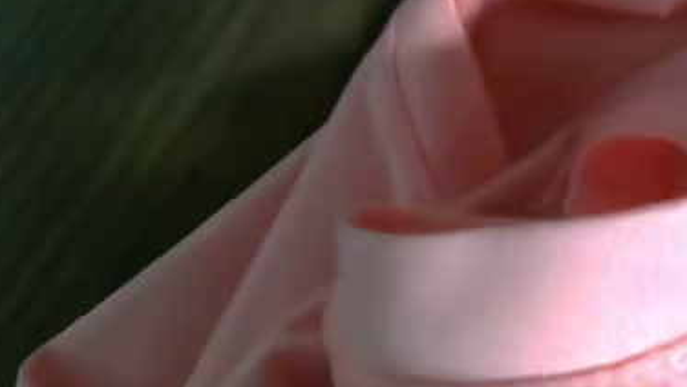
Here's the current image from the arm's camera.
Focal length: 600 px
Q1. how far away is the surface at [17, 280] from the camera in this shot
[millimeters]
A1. Around 143 mm.

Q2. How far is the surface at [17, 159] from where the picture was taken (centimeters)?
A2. Approximately 14.5 cm.

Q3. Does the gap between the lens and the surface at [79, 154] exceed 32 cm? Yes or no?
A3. No

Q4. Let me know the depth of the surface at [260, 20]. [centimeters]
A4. The depth is 13.9 cm.

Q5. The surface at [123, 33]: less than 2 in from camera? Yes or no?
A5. No

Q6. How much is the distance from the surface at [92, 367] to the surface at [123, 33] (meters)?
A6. I'd say 0.074 m.

